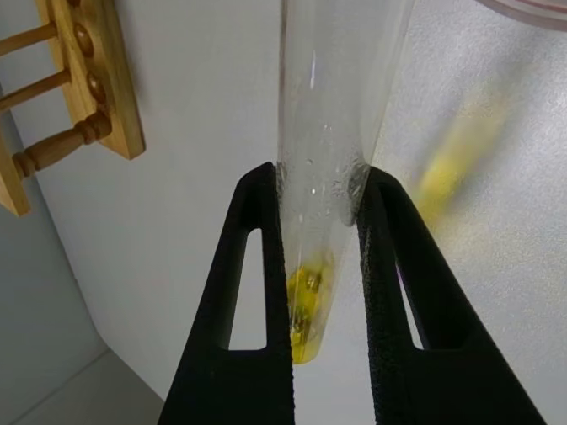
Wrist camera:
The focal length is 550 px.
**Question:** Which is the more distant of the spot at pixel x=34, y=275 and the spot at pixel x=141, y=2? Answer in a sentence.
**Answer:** The spot at pixel x=34, y=275 is the farther one.

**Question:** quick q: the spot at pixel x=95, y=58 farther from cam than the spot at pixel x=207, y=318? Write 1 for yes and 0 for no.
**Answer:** 1

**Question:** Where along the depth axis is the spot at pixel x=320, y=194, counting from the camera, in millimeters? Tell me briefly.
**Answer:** 115 millimeters, roughly.

